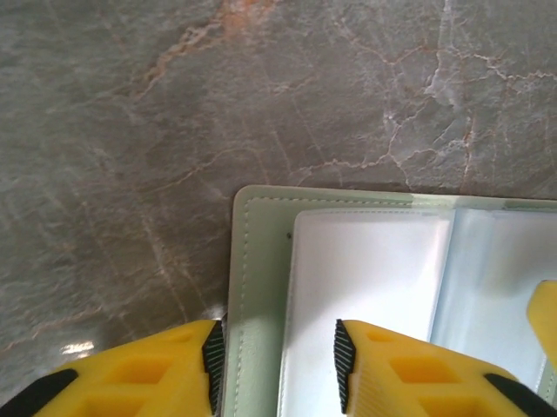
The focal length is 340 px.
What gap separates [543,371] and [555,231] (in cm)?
7.0

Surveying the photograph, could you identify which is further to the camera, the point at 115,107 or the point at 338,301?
the point at 338,301

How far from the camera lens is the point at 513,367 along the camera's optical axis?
5.81 inches

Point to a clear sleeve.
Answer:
[365,287]

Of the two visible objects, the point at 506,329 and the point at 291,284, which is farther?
the point at 506,329

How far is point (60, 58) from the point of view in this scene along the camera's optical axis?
2.96 inches

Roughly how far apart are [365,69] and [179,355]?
3.53 inches

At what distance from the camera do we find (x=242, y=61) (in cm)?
8.8

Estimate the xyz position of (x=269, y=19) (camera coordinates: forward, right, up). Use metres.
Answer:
(0.088, -0.001, 0.049)

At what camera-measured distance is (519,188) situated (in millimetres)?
131

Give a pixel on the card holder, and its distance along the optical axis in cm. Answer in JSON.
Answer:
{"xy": [262, 287], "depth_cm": 10.3}

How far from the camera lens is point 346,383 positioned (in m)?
0.08

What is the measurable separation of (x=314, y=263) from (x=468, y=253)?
6.1 centimetres

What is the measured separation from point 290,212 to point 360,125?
1.33 inches

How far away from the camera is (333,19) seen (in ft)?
0.30

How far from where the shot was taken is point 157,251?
0.09 metres

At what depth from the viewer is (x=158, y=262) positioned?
0.09 meters

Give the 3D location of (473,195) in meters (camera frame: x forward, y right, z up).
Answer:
(0.124, 0.072, 0.005)

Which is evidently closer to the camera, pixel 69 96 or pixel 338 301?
pixel 69 96
